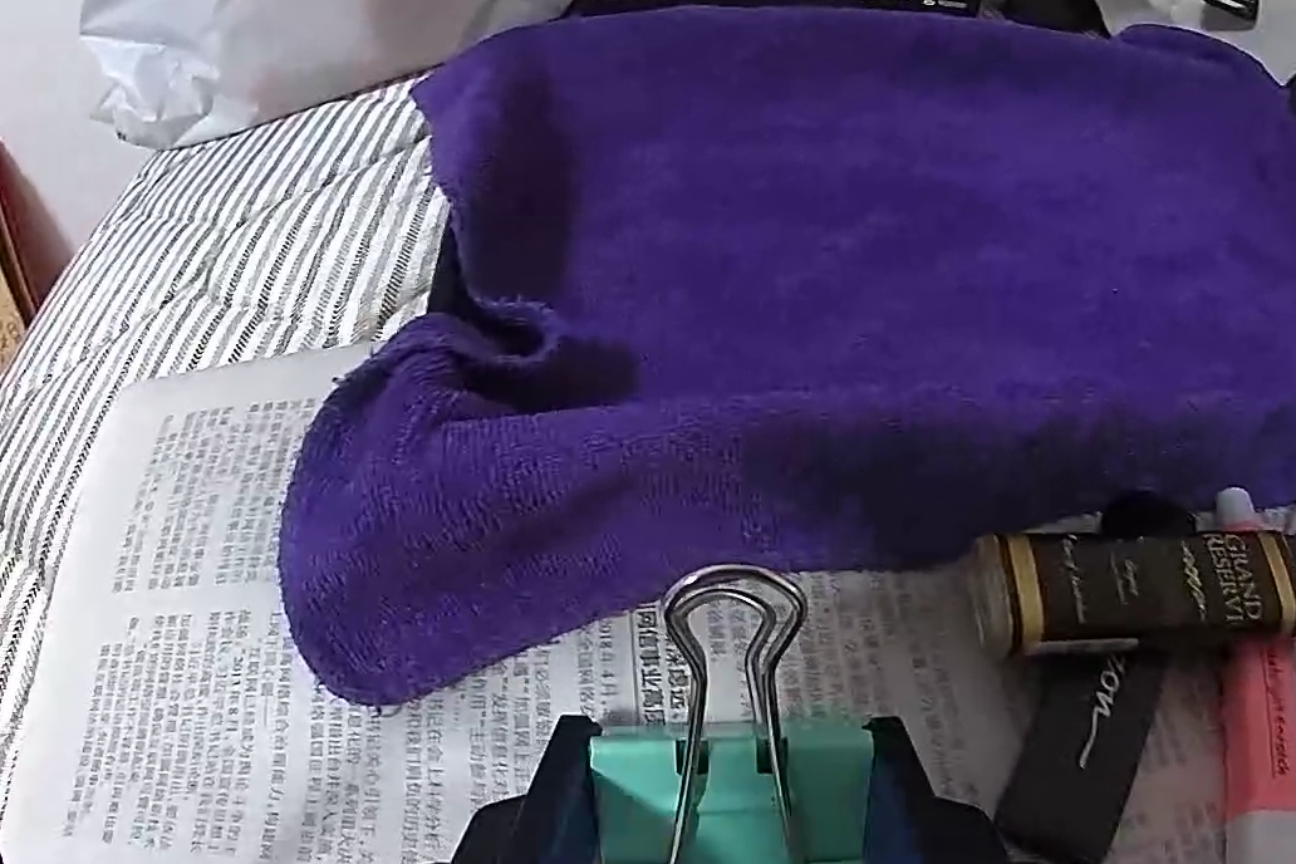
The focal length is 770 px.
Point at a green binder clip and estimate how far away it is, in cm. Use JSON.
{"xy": [765, 808], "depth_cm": 10.7}
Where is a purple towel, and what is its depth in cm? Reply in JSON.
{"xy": [806, 291], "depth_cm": 18.6}
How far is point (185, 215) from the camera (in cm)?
23.3
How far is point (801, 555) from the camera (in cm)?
13.8
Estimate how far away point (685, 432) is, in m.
0.118
